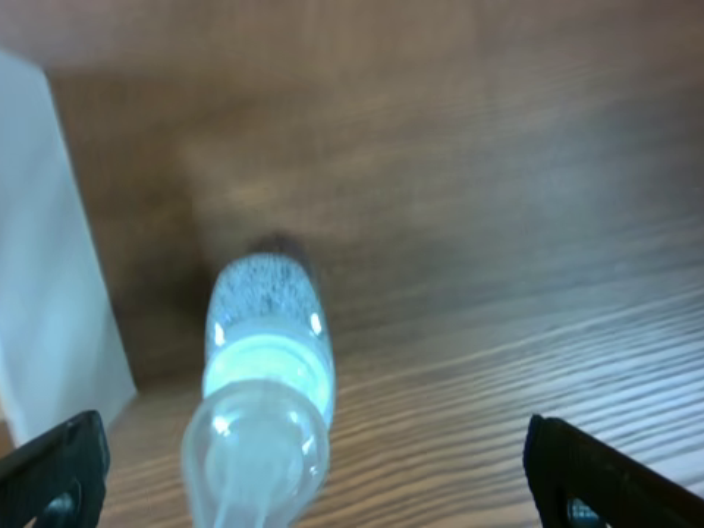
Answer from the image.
- How far from the tips of my gripper is the bottle? Use cm.
- Straight-line range from the fingertips to the bottle: 4.3 centimetres.
